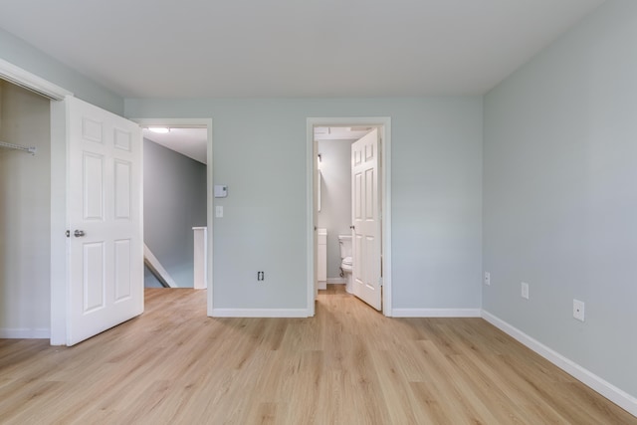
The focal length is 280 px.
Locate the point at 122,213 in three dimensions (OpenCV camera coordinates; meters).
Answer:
(-1.85, 0.01, 2.66)

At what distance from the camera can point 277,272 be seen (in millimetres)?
2848

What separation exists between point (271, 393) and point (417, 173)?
2.27 m

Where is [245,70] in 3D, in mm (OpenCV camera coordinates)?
(-597, -1161, 2291)

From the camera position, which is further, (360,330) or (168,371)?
(360,330)

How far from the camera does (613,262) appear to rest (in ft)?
5.07

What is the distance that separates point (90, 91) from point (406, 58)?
2698 millimetres

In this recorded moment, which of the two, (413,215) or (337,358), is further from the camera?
(413,215)

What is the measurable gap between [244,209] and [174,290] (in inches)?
79.0

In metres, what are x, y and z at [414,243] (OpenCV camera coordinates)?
(0.97, 0.31, 2.83)

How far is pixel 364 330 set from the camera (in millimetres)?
2480

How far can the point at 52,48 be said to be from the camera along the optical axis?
2.02 meters

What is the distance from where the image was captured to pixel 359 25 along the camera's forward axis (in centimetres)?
176

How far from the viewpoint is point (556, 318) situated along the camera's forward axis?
1918 millimetres

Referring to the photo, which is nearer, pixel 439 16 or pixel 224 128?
pixel 439 16

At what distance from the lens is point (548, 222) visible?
1984mm

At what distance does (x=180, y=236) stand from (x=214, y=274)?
3.55 metres

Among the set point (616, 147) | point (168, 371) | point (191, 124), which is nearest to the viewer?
point (616, 147)

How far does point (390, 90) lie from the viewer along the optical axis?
2.67 m

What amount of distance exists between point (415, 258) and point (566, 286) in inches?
46.7

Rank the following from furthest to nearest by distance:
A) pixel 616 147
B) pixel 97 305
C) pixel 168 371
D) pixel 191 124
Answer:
pixel 191 124 > pixel 97 305 > pixel 168 371 > pixel 616 147

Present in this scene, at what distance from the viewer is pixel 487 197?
8.96 ft

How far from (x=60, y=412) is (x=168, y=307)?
1740 mm
